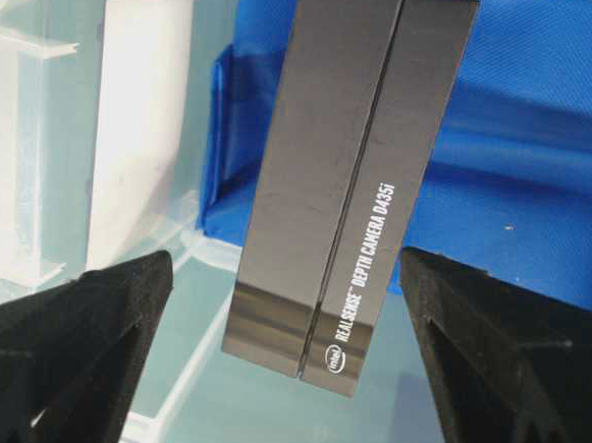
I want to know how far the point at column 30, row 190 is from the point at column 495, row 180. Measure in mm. Roughly 193 millimeters in a straight line.
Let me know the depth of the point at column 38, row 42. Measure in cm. The point at column 38, row 42 sits about 17.9 centimeters away.
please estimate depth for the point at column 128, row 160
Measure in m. Its depth is about 0.238 meters.
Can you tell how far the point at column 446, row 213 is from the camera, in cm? The camera is 30.2 centimeters from the point at column 446, row 213.
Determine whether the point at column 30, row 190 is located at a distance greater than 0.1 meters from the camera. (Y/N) Y
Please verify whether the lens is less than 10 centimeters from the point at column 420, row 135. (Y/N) N
